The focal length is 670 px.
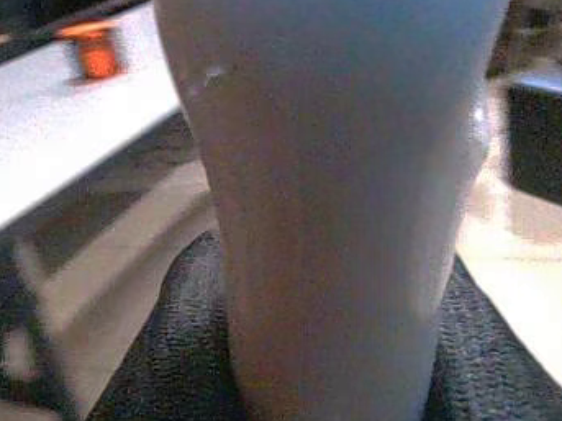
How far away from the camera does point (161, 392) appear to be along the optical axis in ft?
0.200

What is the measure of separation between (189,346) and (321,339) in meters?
0.016

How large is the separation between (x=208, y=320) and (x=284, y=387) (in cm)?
1.3

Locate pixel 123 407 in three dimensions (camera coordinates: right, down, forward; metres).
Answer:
(-0.015, 0.018, 0.061)

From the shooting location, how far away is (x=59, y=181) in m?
0.626

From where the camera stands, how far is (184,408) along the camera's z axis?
6.0cm

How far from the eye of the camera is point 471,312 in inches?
2.82

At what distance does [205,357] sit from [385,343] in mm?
18

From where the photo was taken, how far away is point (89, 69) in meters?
0.968

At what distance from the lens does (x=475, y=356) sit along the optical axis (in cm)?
6.6

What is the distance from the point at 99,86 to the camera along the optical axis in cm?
93.7

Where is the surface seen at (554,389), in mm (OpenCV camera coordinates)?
(29, 19, 72)

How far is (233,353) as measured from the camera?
0.063 meters

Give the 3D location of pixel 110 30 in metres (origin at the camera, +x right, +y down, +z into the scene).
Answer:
(-0.251, -0.265, 0.971)

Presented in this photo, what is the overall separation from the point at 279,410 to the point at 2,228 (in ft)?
1.816

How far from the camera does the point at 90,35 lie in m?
0.960
